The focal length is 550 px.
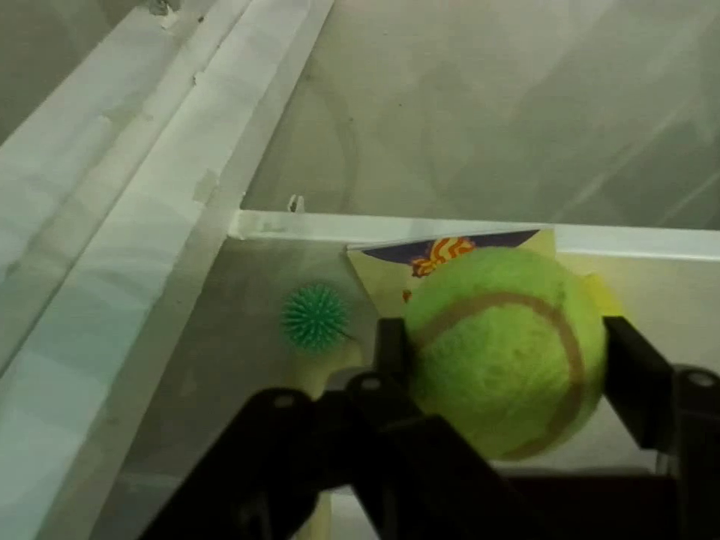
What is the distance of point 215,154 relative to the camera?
0.963ft

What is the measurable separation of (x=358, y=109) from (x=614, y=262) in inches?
13.70

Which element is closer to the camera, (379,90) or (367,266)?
(367,266)

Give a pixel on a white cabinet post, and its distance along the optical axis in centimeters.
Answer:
[168,218], 26.5 centimeters

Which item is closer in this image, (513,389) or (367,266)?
(513,389)

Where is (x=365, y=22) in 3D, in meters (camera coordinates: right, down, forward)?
(0.006, -0.215, 0.479)

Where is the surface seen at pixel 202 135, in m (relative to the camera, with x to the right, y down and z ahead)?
(-0.084, -0.073, 0.306)

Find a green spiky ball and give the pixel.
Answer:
(316, 316)

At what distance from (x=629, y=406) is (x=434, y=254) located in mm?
144

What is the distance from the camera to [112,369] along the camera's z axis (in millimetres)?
214

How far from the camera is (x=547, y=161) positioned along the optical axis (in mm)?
538

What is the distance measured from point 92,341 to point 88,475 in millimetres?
51

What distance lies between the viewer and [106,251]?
0.255 meters

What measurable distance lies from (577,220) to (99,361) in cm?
50.4

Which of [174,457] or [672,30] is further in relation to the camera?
[174,457]

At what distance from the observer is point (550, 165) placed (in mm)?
540

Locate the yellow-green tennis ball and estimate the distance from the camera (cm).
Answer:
(505, 352), 14.0 cm

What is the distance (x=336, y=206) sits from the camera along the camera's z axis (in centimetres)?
64.8

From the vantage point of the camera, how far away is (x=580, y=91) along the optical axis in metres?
0.479

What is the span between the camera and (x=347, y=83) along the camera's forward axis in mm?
527
